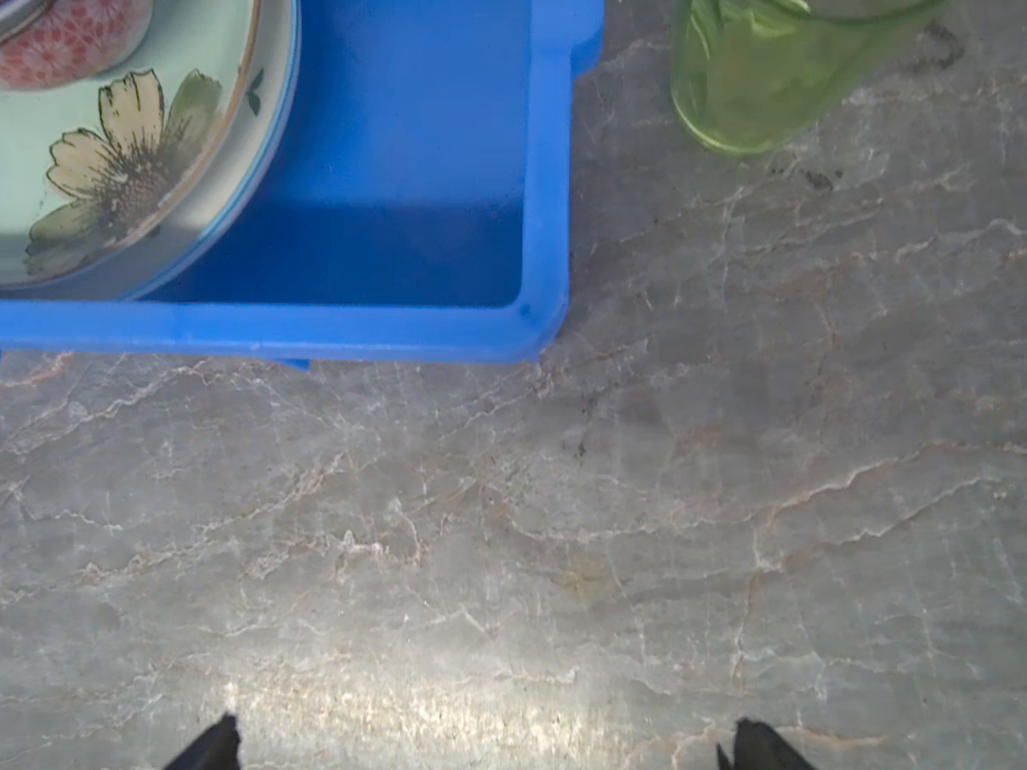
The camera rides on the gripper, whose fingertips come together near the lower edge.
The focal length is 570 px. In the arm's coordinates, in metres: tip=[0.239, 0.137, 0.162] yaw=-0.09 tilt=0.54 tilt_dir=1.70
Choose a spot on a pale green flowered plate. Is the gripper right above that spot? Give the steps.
Pale green flowered plate: at (3, 188)
Going straight down, the gripper lands at: (525, 580)
Gap right in the picture ≈ -0.212 m
Gap up in the picture ≈ 0.153 m
Picture right, in the arm's axes = (cos(yaw), sin(yaw)) = (cos(-0.09), sin(-0.09)) = (0.996, -0.090)
Picture up, in the arm's axes = (-sin(yaw), cos(yaw)) = (0.090, 0.996)
Move = gap right · picture right + gap up · picture up = -0.212 · (0.996, -0.090) + 0.153 · (0.090, 0.996) = (-0.197, 0.171) m
New position = tip + move = (0.239, 0.137) + (-0.197, 0.171) = (0.042, 0.308) m
Distance to move = √((-0.197)² + 0.171²) = 0.261 m
Lined up (within 0.02 m)? 0.261 ≥ 0.02, so no
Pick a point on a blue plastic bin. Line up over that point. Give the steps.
Blue plastic bin: at (394, 251)
Going straight down, the gripper lands at: (525, 580)
Gap right in the picture ≈ -0.055 m
Gap up in the picture ≈ 0.134 m
Picture right, in the arm's axes = (cos(yaw), sin(yaw)) = (cos(-0.09), sin(-0.09)) = (0.996, -0.090)
Picture up, in the arm's axes = (-sin(yaw), cos(yaw)) = (0.090, 0.996)
Move = gap right · picture right + gap up · picture up = -0.055 · (0.996, -0.090) + 0.134 · (0.090, 0.996) = (-0.043, 0.138) m
New position = tip + move = (0.239, 0.137) + (-0.043, 0.138) = (0.196, 0.275) m
Distance to move = √((-0.043)² + 0.138²) = 0.145 m
Lined up before the move (within 0.02 m)? 0.145 ≥ 0.02, so no
